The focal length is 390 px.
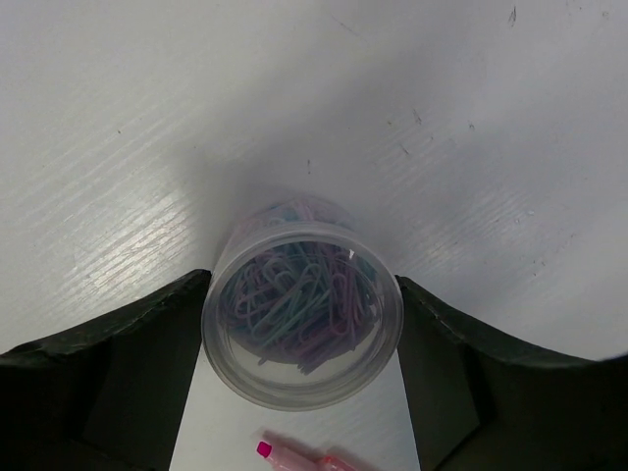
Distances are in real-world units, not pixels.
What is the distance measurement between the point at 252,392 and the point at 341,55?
120 millimetres

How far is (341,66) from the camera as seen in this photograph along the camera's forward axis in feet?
0.46

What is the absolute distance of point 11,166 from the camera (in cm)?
14.1

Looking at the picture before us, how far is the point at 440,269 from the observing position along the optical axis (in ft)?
0.54

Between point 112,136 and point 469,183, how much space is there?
140 millimetres

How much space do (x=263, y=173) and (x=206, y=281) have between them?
4.7cm

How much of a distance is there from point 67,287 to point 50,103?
0.07m

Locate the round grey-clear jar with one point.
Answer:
[302,329]

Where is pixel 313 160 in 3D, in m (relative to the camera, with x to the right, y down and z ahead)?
(0.000, -0.030, 0.149)

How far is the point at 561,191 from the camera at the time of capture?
6.33 inches

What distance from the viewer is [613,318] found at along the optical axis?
0.587ft

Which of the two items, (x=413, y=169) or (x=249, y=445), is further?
(x=249, y=445)

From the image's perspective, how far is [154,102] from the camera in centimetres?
14.0

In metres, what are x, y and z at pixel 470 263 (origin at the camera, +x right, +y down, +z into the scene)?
(0.067, 0.011, 0.166)

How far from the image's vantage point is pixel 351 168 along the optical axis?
5.96 inches

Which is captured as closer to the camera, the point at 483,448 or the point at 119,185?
the point at 483,448

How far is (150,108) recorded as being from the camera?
140 millimetres

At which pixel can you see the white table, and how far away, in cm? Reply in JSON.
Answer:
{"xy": [119, 147], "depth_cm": 14.3}

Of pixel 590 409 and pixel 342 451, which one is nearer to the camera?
pixel 590 409
